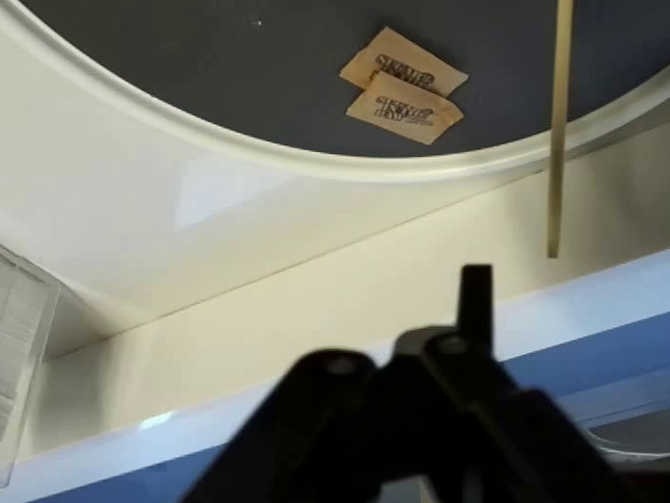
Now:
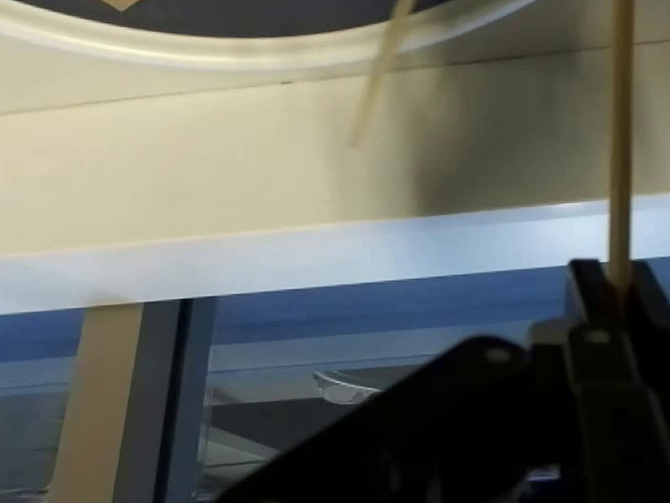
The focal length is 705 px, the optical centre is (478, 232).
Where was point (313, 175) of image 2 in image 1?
[579, 235]
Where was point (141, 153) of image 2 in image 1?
[445, 250]
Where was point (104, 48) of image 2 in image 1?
[419, 174]
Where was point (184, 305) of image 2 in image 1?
hidden
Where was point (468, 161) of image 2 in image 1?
out of view
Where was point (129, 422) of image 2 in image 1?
hidden
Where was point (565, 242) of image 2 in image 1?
out of view
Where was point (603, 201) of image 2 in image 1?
out of view
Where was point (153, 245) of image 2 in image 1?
hidden
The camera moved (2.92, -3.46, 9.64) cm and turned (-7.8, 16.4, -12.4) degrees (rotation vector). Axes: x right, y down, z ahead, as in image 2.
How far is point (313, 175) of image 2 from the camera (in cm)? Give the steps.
Same point in image 1: (579, 235)
Lens distortion: small
With the camera's turn undone = (579, 235) rotated by (7.8, -16.4, 12.4) degrees = (385, 138)
Parallax in x = 385 − 313 = 72 px
Pixels from centre = 385 − 478 = -93 px
Depth = (focal length × move right − pixels from centre × move ahead) / parallax = (705 × 2.92 − (-93) × 9.64) / 72 = (2058.6 − (-896.52)) / 72 = 2955.12 / 72 = 41.0 cm
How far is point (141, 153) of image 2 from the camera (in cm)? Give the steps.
Same point in image 1: (445, 250)
Lens distortion: small
With the camera's turn undone = (445, 250) rotated by (7.8, -16.4, 12.4) degrees = (242, 121)
Parallax in x = 242 − 141 = 101 px
Pixels from centre = 242 − 478 = -236 px
Depth = (focal length × move right − pixels from centre × move ahead) / parallax = (705 × 2.92 − (-236) × 9.64) / 101 = (2058.6 − (-2275.04)) / 101 = 4333.64 / 101 = 42.9 cm
